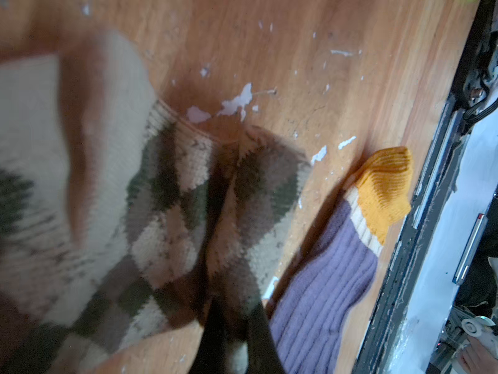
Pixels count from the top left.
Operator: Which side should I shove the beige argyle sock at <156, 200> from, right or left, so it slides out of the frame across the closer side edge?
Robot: right
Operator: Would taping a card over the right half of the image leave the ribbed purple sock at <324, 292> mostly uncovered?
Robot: no
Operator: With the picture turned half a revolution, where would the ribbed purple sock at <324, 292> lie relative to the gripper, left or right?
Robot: left
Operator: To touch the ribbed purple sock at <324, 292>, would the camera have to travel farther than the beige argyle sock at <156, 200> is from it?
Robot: yes
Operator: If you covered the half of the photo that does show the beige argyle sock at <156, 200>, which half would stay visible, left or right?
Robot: right
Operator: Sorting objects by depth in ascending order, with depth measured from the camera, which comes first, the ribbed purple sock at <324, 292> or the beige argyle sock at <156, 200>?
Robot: the beige argyle sock
